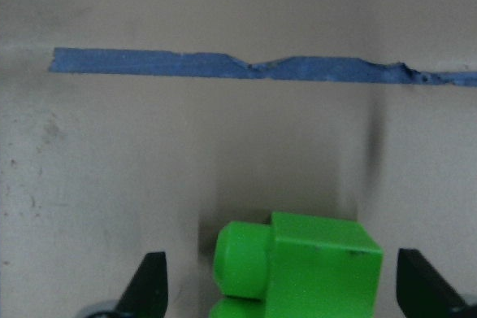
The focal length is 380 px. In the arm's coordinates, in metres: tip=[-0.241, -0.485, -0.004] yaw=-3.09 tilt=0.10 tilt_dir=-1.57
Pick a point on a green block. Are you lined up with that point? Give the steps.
Green block: at (301, 265)
Spot straight below the gripper: (279, 258)
Error right in the image ~ 0.005 m
Error up in the image ~ 0.009 m
Image right, in the arm's axes = (cos(yaw), sin(yaw)) = (cos(-3.09), sin(-3.09)) = (-0.999, -0.052)
Image up, in the arm's axes = (-sin(yaw), cos(yaw)) = (0.052, -0.999)
Move = error right * image right + error up * image up = 0.005 * (-0.999, -0.052) + 0.009 * (0.052, -0.999) = (-0.005, -0.009) m
Target = tip + move = (-0.241, -0.485) + (-0.005, -0.009) = (-0.246, -0.494) m
Length of the move = sqrt((-0.005)**2 + (-0.009)**2) = 0.010 m
Lined up (within 0.02 m)? 0.010 < 0.02, so yes
